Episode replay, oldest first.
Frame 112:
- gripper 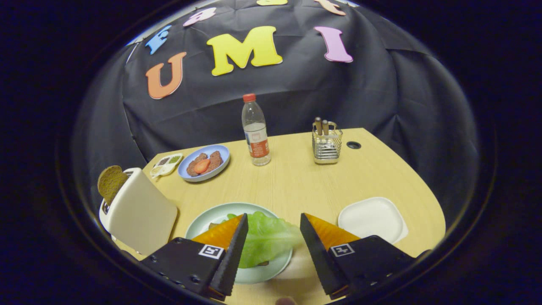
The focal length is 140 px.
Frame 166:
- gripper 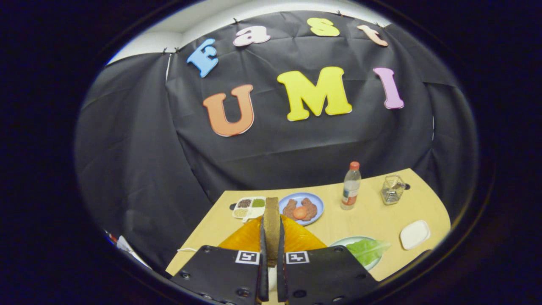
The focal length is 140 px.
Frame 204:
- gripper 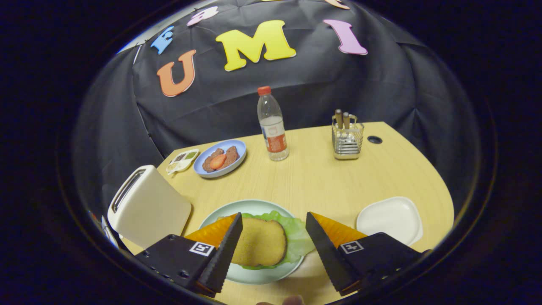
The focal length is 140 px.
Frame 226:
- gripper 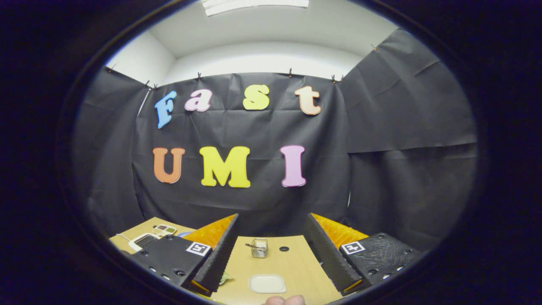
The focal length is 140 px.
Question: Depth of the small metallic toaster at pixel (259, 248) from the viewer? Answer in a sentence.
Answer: From where the picture was taken, the small metallic toaster at pixel (259, 248) is about 51.5 centimetres away.

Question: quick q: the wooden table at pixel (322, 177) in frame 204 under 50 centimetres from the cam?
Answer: yes

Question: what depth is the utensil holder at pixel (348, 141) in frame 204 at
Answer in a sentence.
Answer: Seen from the camera, the utensil holder at pixel (348, 141) in frame 204 lies at a depth of 32.8 centimetres.

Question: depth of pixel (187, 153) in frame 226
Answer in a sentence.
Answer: The depth of pixel (187, 153) in frame 226 is 85.8 centimetres.

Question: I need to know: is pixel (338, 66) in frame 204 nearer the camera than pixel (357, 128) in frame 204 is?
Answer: no

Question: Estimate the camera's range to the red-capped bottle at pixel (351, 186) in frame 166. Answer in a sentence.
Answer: The z-distance from the camera to the red-capped bottle at pixel (351, 186) in frame 166 is 42.0 centimetres.

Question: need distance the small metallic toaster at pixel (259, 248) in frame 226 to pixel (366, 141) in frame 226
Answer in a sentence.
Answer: From the small metallic toaster at pixel (259, 248) in frame 226 to pixel (366, 141) in frame 226 it is 91.2 centimetres.

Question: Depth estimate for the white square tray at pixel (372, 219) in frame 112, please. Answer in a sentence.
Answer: From where the picture was taken, the white square tray at pixel (372, 219) in frame 112 is about 19.2 centimetres away.

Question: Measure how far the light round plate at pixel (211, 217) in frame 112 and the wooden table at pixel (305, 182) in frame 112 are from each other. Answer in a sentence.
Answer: The direct distance between the light round plate at pixel (211, 217) in frame 112 and the wooden table at pixel (305, 182) in frame 112 works out to 24.5 centimetres.

